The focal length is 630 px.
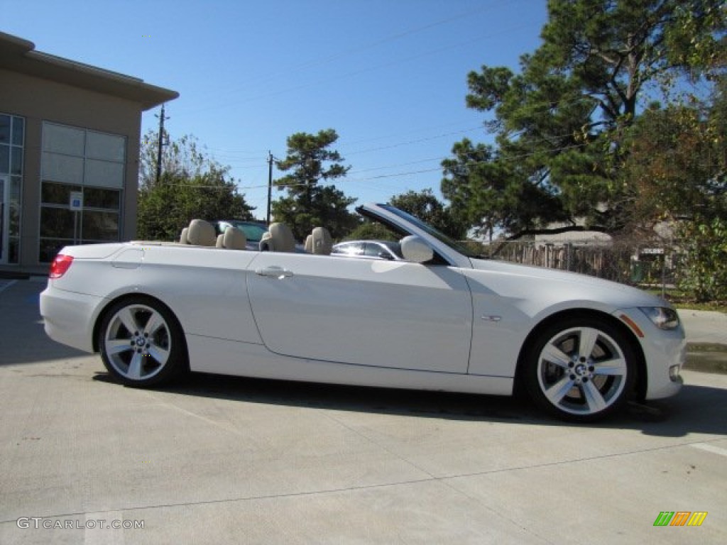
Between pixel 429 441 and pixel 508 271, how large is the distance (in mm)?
1398

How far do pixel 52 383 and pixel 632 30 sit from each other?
29.0 metres

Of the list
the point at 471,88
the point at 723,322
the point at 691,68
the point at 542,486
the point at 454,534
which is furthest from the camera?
the point at 471,88

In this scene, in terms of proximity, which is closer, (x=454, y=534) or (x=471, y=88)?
(x=454, y=534)

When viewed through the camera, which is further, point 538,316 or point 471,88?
point 471,88

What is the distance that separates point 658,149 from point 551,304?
14922 millimetres

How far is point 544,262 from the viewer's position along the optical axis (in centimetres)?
2325

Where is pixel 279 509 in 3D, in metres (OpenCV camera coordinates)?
(-0.40, 1.13, 3.01)

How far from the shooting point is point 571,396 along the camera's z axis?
4562mm

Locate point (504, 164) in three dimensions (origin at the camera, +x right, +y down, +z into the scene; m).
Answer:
(6.47, -4.94, 29.02)

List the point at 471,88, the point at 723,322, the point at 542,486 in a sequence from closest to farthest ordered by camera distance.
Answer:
the point at 542,486 < the point at 723,322 < the point at 471,88

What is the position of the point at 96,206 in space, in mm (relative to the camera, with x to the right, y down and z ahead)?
(-9372, -2309, 22203)

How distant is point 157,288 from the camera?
16.4ft

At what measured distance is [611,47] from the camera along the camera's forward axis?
2838cm

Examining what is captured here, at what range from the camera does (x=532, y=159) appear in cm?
2802

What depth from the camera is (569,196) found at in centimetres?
2566

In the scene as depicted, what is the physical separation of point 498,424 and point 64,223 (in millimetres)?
20281

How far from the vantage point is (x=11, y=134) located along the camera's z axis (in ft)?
64.3

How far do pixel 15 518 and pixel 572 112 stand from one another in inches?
1119

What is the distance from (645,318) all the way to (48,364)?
207 inches

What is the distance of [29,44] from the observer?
57.2 ft

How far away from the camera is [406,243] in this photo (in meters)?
4.62

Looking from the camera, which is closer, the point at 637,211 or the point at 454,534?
the point at 454,534
